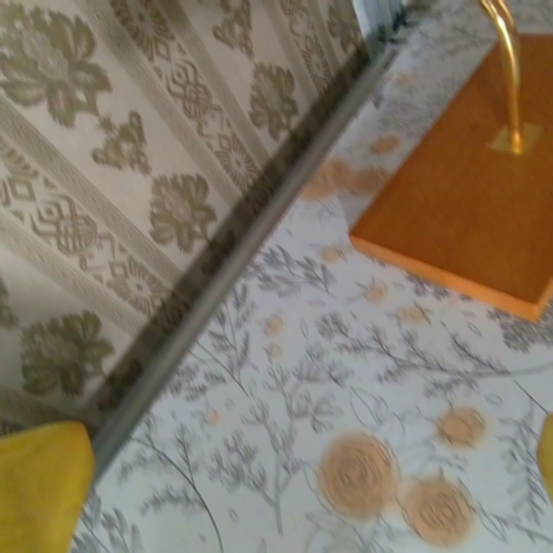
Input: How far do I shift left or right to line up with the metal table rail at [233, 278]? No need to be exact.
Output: 6 centimetres left
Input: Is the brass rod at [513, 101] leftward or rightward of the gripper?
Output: right
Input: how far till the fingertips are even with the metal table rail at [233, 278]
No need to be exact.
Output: approx. 23 centimetres
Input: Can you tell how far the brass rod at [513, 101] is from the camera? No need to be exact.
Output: approx. 25 centimetres
